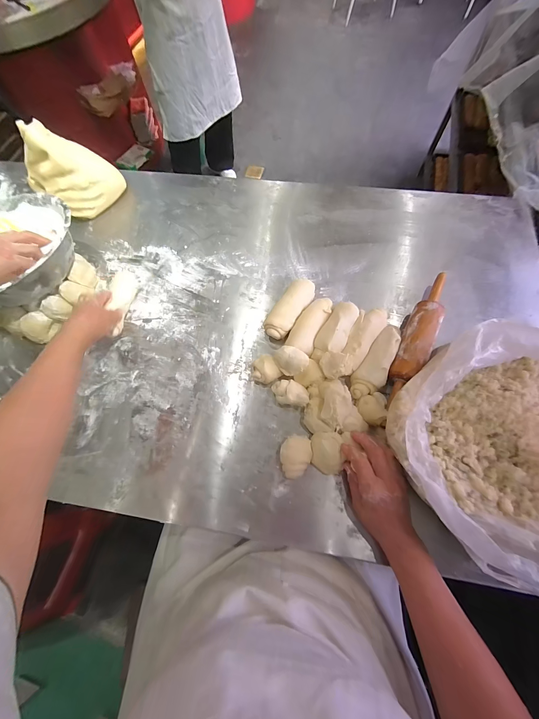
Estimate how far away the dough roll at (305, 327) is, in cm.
52.5
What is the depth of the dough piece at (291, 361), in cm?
47.0
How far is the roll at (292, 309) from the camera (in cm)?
53.6
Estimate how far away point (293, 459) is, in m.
0.43
